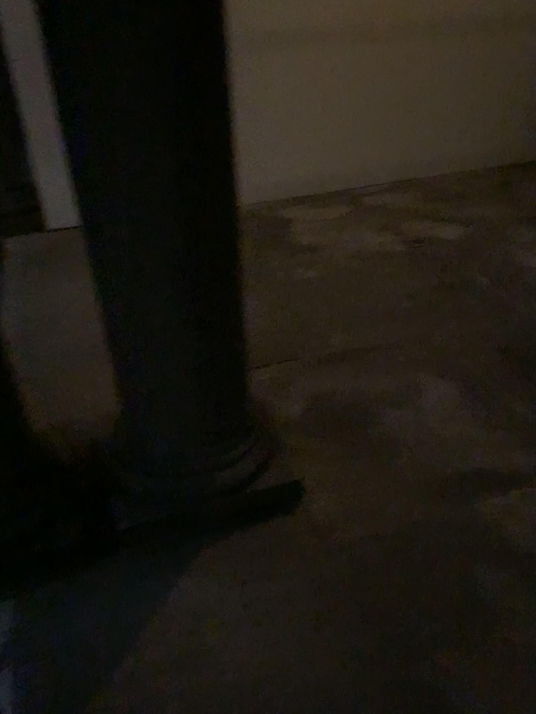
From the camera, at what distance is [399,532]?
1.80 meters

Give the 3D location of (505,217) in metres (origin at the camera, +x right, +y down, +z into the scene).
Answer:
(1.60, -0.88, 3.96)

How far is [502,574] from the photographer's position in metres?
1.64

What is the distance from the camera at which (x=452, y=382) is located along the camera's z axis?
2426mm

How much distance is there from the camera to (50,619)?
161cm

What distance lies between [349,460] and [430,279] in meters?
1.55

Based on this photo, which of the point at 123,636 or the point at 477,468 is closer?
the point at 123,636

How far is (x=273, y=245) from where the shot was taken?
379cm

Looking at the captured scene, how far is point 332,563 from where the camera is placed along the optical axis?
1.72m

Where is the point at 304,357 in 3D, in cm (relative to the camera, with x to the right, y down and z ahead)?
(17, 3, 265)

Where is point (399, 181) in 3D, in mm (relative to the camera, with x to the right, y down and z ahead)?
(1062, -1349, 4746)

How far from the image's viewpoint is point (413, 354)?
2.64 m

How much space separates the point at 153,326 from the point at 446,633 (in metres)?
1.10

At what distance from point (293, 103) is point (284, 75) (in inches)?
7.9

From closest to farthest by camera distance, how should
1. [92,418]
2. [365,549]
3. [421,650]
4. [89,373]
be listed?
[421,650]
[365,549]
[92,418]
[89,373]

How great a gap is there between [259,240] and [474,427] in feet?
6.93

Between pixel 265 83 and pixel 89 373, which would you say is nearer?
pixel 89 373

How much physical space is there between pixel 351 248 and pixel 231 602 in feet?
8.47

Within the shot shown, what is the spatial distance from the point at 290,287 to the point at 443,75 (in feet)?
7.96

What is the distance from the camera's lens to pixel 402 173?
4.75 metres

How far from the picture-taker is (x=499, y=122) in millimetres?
4695

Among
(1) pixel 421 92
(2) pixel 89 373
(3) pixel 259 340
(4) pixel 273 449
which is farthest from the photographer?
(1) pixel 421 92

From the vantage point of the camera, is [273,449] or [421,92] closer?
[273,449]
